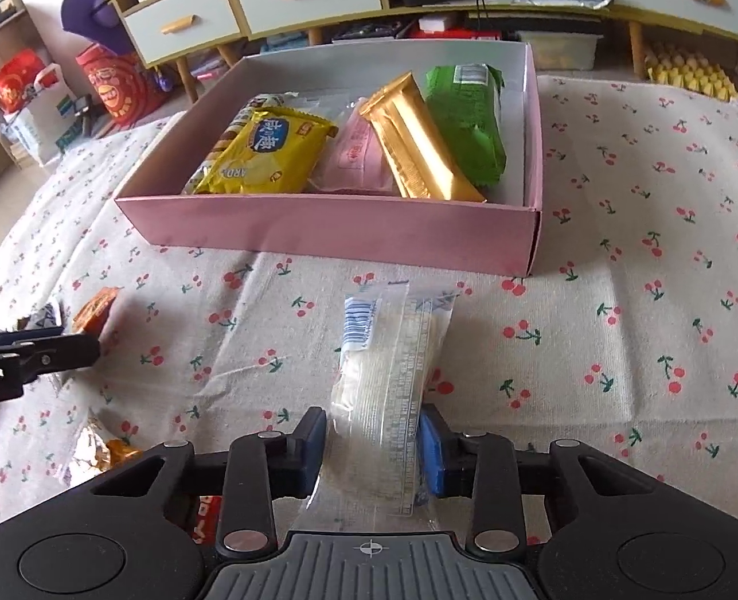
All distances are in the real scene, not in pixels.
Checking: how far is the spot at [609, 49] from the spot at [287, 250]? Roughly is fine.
Roughly 116 cm.
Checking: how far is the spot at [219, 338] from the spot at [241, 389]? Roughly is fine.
Roughly 3 cm.
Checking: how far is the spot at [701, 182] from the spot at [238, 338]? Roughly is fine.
Roughly 30 cm.
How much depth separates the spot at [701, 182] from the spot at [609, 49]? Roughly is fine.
Roughly 67 cm.
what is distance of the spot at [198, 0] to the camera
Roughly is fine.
Roughly 86 cm.
